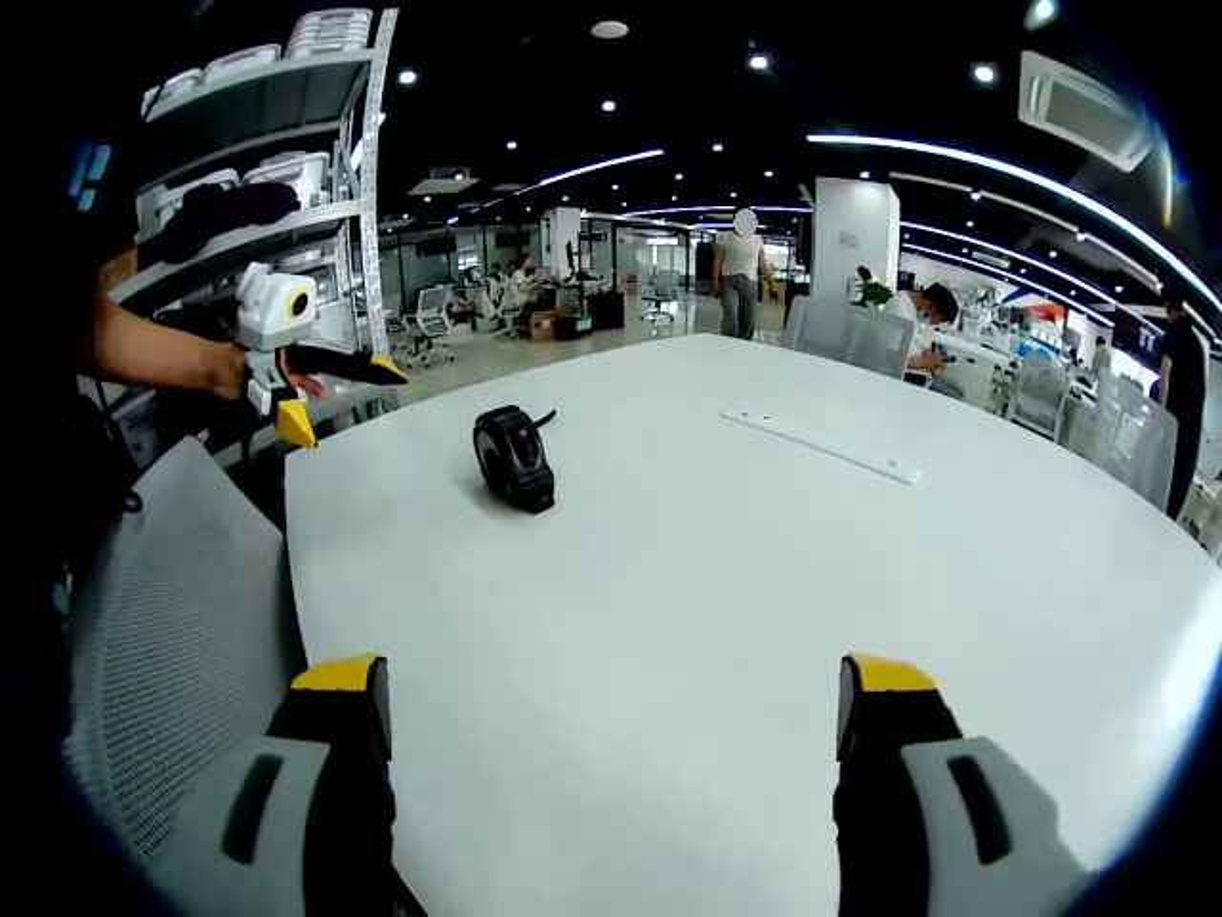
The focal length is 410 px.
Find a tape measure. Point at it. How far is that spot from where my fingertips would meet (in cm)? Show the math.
Where the fingertips would meet: at (630, 657), depth ≈ 12.5 cm
Tape measure: at (518, 459), depth ≈ 35.1 cm
Forward = object depth - fingertip depth = 35.1 - 12.5 = 22.6 cm
Right of the fingertips ≈ -9.2 cm
Down from the fingertips ≈ -7.4 cm
Total distance = √(forward² + right² + down²) = √(22.6² + (-9.2)² + (-7.4)²) = 25.5 cm
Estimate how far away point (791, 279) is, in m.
5.224
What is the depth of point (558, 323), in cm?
481.9
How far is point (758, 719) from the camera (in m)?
0.188
